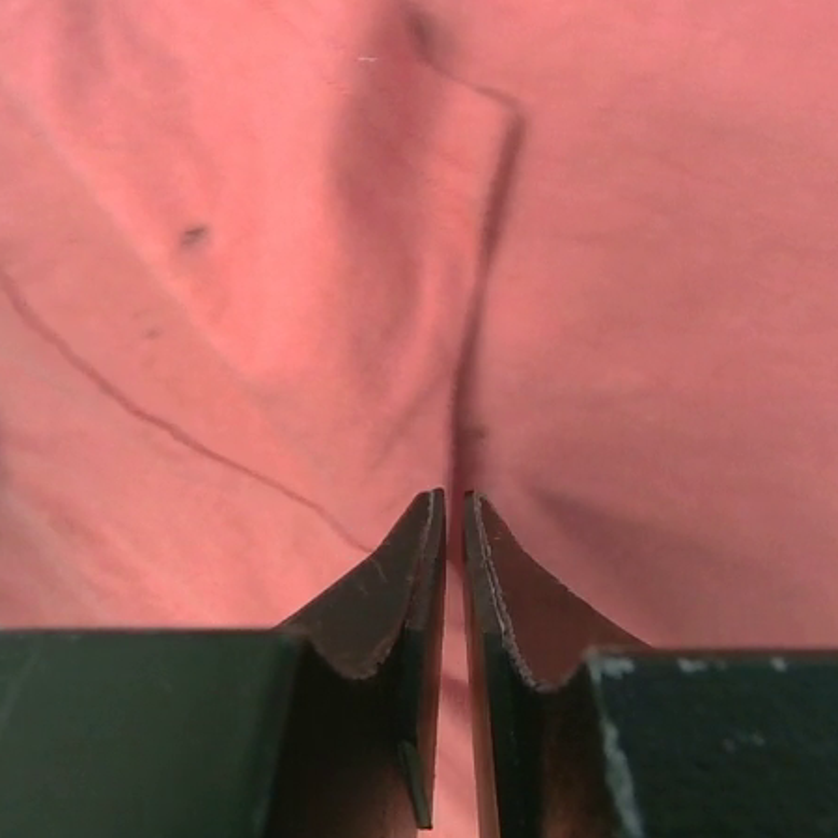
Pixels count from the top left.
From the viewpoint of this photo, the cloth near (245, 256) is 17.0 centimetres away.
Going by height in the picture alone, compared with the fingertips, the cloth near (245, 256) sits higher.
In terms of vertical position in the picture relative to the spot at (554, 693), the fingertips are further up.
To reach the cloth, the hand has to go left.
